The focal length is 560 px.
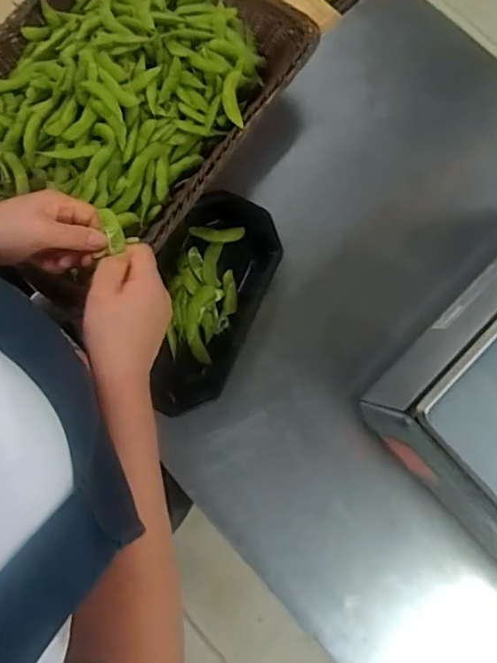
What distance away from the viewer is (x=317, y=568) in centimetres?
59.6

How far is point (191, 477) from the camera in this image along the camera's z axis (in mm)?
584

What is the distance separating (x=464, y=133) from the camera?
0.647 m

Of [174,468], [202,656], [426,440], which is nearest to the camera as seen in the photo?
[426,440]

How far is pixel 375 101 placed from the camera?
637mm

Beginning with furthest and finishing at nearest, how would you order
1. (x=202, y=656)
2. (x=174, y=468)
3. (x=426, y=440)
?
(x=202, y=656) → (x=174, y=468) → (x=426, y=440)

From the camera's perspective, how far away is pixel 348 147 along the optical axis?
2.088ft

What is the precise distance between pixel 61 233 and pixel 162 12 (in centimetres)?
29.5

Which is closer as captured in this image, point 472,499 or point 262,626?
point 472,499

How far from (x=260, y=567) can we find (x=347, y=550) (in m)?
0.084

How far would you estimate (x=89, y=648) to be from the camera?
36.4cm

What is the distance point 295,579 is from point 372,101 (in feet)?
1.653

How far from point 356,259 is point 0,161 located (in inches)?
15.43

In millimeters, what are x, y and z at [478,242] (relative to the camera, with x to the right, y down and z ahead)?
(255, -109, 671)

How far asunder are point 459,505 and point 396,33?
0.499m

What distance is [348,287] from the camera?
633mm

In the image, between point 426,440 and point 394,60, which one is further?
point 394,60

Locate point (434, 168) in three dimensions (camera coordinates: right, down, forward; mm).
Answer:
(207, -190, 649)

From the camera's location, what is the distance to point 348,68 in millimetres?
633

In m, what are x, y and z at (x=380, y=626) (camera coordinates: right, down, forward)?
(0.114, 0.260, 0.609)

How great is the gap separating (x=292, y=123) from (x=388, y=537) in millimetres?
435

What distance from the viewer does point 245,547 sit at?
58.4 cm

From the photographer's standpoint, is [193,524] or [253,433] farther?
[193,524]
